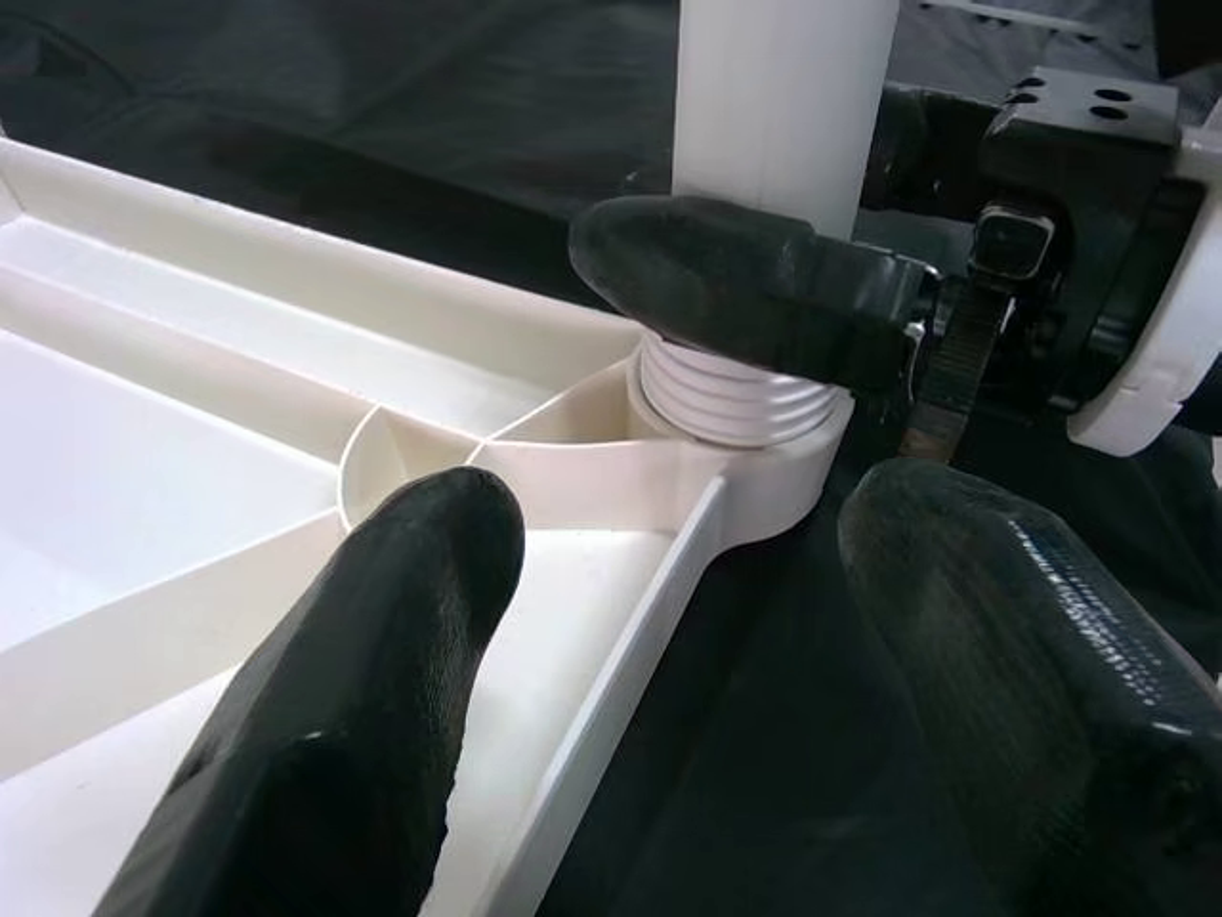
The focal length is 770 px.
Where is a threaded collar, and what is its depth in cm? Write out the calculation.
Pixel: (736, 396)
Edge pixels: (641, 377), (815, 427)
Size in the image = sqrt((815 - 641)^2 + (427 - 377)^2) = 181 px
Actual size: about 3.8 cm
Depth = focal length * actual size / size in the image = 770 * 3.8 / 181 = 16.2 cm
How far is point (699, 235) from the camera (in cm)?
12.5
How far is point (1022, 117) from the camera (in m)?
0.118
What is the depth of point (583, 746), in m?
0.128
